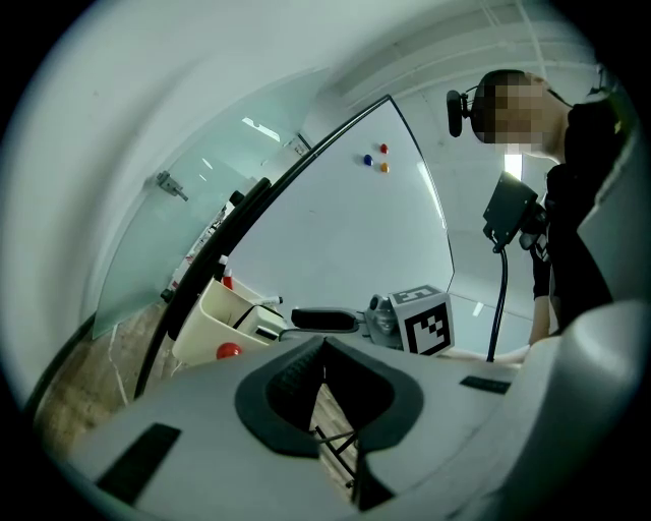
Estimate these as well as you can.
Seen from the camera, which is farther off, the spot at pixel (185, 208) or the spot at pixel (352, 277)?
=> Probably the spot at pixel (185, 208).
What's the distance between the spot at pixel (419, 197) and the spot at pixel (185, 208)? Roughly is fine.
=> Estimated: 128 centimeters.
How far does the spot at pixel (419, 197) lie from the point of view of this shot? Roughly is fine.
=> Estimated at 51 centimeters.
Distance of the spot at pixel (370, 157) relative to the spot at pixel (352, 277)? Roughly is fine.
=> They're about 31 centimeters apart.
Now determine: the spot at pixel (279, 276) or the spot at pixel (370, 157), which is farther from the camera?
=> I think the spot at pixel (370, 157).
